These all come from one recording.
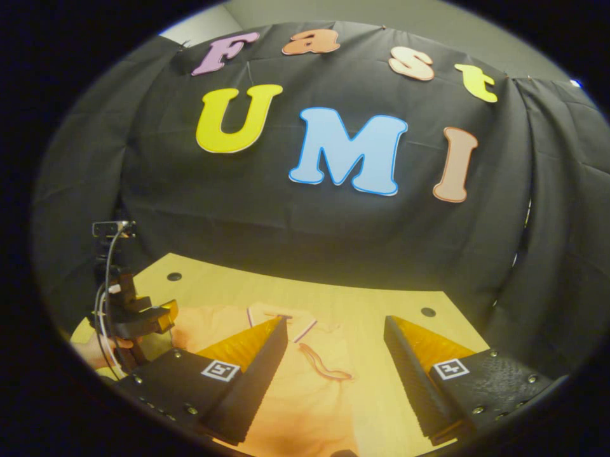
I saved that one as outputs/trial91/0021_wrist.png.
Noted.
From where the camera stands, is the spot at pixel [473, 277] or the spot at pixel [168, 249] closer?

the spot at pixel [473, 277]

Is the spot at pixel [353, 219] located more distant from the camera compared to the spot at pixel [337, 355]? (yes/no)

yes

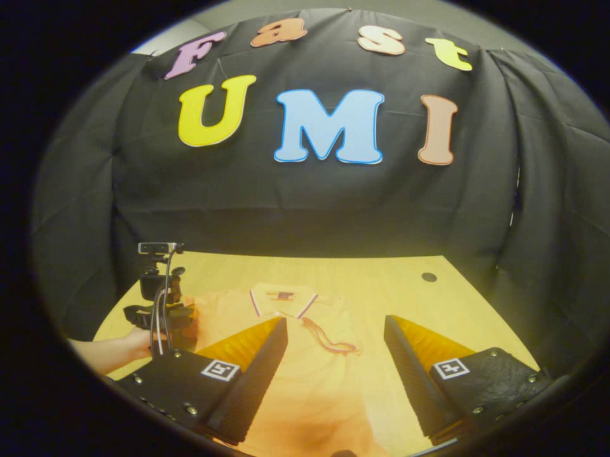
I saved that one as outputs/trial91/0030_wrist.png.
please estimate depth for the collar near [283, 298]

48.7 cm

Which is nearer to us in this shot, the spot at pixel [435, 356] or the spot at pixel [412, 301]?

the spot at pixel [435, 356]

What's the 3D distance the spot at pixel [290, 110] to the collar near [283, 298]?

65.0 cm

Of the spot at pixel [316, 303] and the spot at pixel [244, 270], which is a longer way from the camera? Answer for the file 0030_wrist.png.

the spot at pixel [244, 270]

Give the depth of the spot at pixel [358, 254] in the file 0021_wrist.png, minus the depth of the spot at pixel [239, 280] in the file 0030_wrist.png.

8.8 cm

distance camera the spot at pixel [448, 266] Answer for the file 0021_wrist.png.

61.1 cm

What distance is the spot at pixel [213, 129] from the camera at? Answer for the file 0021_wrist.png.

61.1 cm

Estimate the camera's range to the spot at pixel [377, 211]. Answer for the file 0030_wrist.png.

64.7 cm

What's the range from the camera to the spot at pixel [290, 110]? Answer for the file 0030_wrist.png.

56.8 cm

